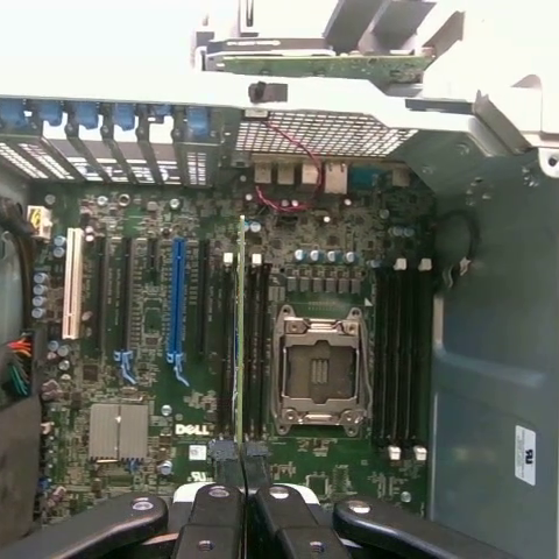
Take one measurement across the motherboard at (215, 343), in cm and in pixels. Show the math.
Real span ≈ 30.4 cm
Edges: (47, 348), (429, 338)
Span in pixels = √((429 - 47)² + (348 - 338)²) = 382 px
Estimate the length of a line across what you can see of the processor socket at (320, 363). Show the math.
Real span ≈ 8.3 cm
Edges: (319, 424), (322, 319)
Span in pixels = √((322 - 319)² + (424 - 319)²) = 105 px
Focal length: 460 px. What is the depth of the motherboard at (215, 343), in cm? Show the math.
Distance = focal length × real span / span in pixels = 460 × 30.4 / 382 = 36.6 cm
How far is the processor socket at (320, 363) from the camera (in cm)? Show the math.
Distance = focal length × real span / span in pixels = 460 × 8.3 / 105 = 36.4 cm
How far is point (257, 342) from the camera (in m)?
0.36
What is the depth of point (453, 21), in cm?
28.6
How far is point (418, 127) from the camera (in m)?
0.24
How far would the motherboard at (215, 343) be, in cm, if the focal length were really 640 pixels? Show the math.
Distance = focal length × real span / span in pixels = 640 × 30.4 / 382 = 50.9 cm
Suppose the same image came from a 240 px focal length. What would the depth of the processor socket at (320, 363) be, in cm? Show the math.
Distance = focal length × real span / span in pixels = 240 × 8.3 / 105 = 19.0 cm
